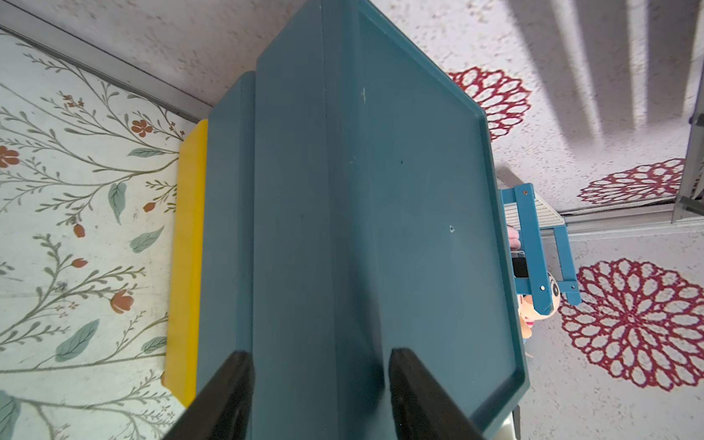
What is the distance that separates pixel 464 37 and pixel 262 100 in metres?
0.200

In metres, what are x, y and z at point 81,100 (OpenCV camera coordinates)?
(-0.225, -0.093, 0.208)

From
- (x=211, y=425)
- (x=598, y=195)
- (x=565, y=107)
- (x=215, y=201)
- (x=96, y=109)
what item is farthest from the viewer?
(x=598, y=195)

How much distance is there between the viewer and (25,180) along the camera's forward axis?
18.0 centimetres

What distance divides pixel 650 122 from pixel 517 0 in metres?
0.281

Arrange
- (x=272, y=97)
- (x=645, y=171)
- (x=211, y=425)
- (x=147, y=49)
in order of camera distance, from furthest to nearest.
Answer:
(x=645, y=171), (x=147, y=49), (x=272, y=97), (x=211, y=425)

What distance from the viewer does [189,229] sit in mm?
202

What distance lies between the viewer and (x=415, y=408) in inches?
2.99

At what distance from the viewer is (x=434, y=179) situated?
16.5cm

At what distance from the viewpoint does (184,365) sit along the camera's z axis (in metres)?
0.184

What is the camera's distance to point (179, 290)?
0.208 meters

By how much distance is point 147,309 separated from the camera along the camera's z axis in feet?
0.747

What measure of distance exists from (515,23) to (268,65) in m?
0.216

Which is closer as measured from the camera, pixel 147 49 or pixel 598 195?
pixel 147 49

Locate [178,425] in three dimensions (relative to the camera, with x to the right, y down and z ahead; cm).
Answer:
(-3.9, 4.3, 6.1)

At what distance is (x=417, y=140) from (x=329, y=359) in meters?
0.113

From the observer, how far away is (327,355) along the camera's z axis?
0.097 metres

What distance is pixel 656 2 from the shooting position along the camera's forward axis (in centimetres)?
22.9

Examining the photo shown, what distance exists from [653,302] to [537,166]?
35.9cm

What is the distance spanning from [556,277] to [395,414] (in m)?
0.734

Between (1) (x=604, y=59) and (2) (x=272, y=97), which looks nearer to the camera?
(2) (x=272, y=97)

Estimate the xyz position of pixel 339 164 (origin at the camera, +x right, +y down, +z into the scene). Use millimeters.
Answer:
(-5, -20, 107)

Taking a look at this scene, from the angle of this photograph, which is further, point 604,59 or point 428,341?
point 604,59
